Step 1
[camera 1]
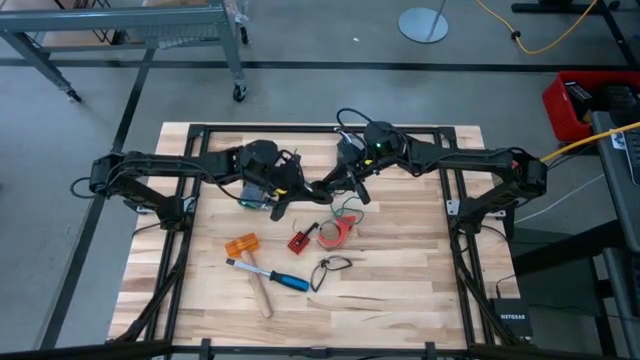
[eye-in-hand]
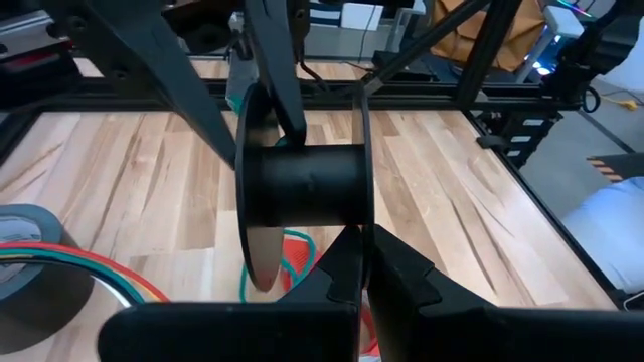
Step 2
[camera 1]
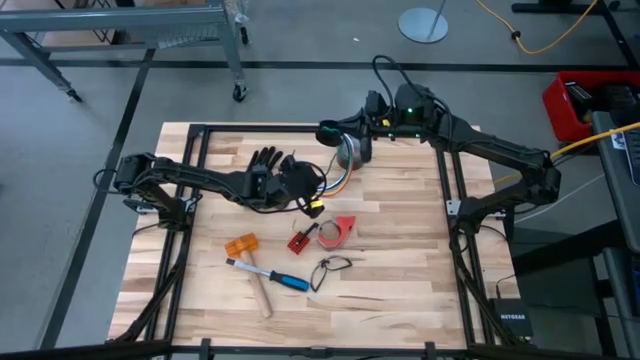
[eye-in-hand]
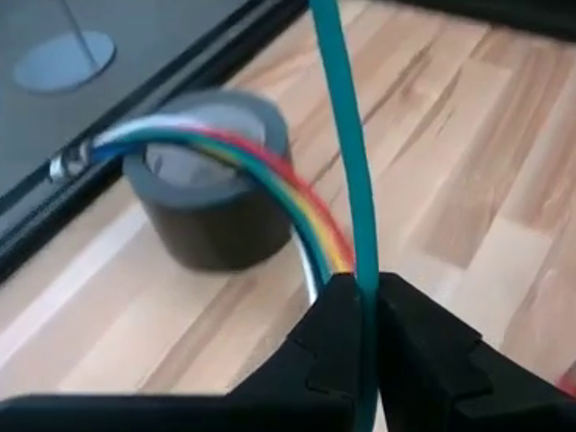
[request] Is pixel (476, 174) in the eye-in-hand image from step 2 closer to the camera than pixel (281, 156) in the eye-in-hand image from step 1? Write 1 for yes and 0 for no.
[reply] 0
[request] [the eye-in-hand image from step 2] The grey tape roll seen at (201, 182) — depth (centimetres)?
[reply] 30.7
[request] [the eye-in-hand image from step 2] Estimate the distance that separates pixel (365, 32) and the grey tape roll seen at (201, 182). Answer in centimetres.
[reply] 29.4
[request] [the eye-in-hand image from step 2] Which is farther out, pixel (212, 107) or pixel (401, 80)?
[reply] pixel (401, 80)
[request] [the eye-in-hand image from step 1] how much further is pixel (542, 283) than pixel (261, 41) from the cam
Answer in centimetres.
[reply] 27.8
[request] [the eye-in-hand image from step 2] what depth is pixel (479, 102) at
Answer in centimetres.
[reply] 42.3
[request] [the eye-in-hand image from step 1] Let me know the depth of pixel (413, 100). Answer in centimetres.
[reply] 63.0
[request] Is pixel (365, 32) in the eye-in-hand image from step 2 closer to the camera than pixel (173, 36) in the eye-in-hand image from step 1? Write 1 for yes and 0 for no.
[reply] 0
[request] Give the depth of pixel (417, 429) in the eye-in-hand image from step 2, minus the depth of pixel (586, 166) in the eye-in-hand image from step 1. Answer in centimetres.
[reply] -187.6
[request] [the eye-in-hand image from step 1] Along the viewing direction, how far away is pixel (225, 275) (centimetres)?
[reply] 35.0
